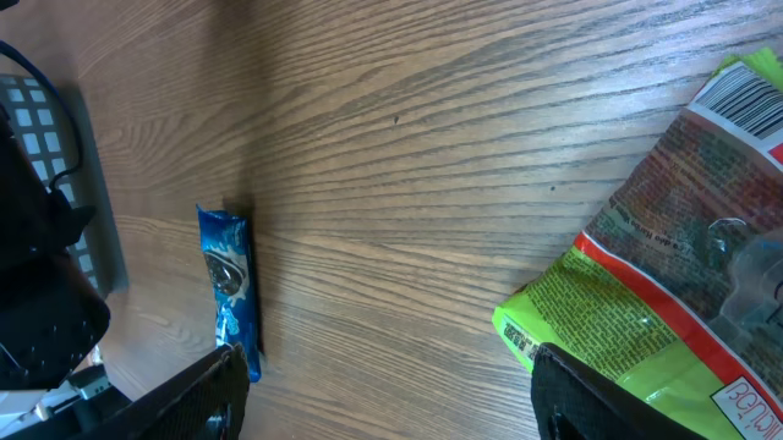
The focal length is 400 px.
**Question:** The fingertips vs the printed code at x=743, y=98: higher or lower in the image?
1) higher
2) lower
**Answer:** 2

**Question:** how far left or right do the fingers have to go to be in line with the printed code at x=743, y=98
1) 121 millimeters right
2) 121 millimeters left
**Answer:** 1

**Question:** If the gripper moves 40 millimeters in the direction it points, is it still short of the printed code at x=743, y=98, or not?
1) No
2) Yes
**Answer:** 2

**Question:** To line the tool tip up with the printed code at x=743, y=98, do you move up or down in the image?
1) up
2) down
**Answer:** 1

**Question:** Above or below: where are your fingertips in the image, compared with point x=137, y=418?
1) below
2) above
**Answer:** 2

